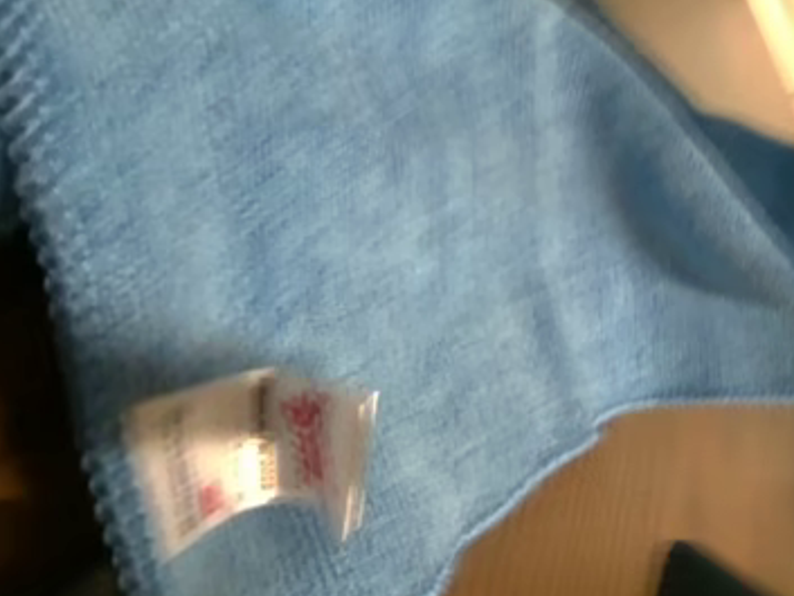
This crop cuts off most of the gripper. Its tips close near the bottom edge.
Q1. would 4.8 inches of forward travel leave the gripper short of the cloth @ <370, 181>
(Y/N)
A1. N

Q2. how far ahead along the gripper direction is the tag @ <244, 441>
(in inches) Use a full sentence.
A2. The approach depth from the fingertips to the tag @ <244, 441> is about 0.8 inches.

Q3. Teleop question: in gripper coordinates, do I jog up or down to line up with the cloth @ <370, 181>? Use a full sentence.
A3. In the tool frame, pointing straight at the cloth @ <370, 181> requires the gripper to move up.

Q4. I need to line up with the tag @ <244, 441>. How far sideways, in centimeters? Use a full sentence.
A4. Measured left/right from the fingertips, the tag @ <244, 441> sits 2.1 centimeters to the left.

